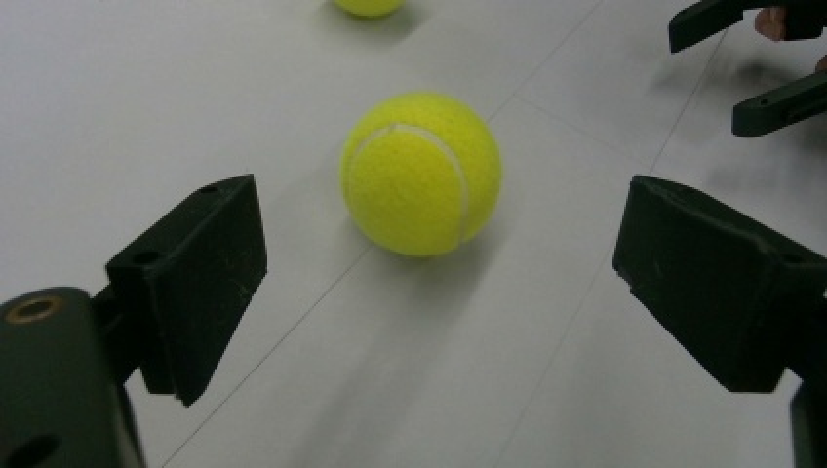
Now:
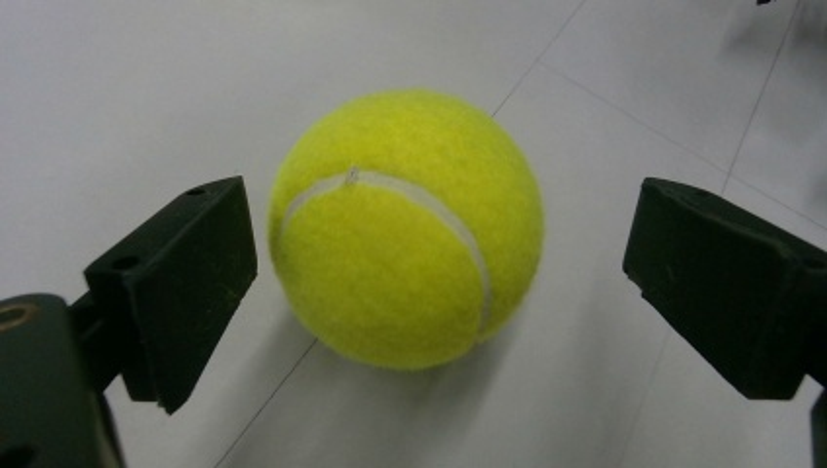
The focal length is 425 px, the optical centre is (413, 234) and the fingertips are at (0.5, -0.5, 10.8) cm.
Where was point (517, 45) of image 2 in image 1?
[499, 84]
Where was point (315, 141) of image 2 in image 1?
[369, 115]
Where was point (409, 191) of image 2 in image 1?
[423, 133]
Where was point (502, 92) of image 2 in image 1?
[487, 114]
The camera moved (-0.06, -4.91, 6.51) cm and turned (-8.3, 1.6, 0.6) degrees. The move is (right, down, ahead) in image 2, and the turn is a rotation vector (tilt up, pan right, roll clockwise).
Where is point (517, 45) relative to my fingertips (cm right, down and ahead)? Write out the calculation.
In image 1: (499, 84)
Lens distortion: small
Without the rotation = (499, 84) rotated by (8.3, -1.6, -0.6) degrees = (490, 11)
Shift in y = 11 - 45 = -34 px
Pixels from centre = 11 - 234 = -223 px
Depth = (focal length × move down - pixels from centre × move ahead) / shift = (425 × (-4.91) - (-223) × 6.51) / (-34) = (-2086.75 - (-1451.73)) / (-34) = -635.02 / (-34) = 18.7 cm
Right of the camera = (x - centre x) × depth / focal length = (517 - 413) × 18.7 / 425 = 4.6 cm
Down from the camera = (y - centre y) × depth / focal length = (45 - 234) × 18.7 / 425 = -8.3 cm
Offset = (right, down, depth) - fingertips = (4.6, -8.3, 18.7) - (0.5, -0.5, 10.8) = (4.1, -7.8, 7.9) cm
Between the fingers? no
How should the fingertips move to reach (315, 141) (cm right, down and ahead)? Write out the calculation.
In image 1: (369, 115)
Lens distortion: small
Without the rotation = (369, 115) rotated by (8.3, -1.6, -0.6) degrees = (353, 45)
Shift in y = 45 - 141 = -96 px
Pixels from centre = 45 - 234 = -189 px
Depth = (focal length × move down - pixels from centre × move ahead) / shift = (425 × (-4.91) - (-189) × 6.51) / (-96) = (-2086.75 - (-1230.39)) / (-96) = -856.36 / (-96) = 8.9 cm
Right of the camera = (x - centre x) × depth / focal length = (315 - 413) × 8.9 / 425 = -2.1 cm
Down from the camera = (y - centre y) × depth / focal length = (141 - 234) × 8.9 / 425 = -1.9 cm
Offset = (right, down, depth) - fingertips = (-2.1, -1.9, 8.9) - (0.5, -0.5, 10.8) = (-2.6, -1.4, -1.9) cm
Between the fingers? no
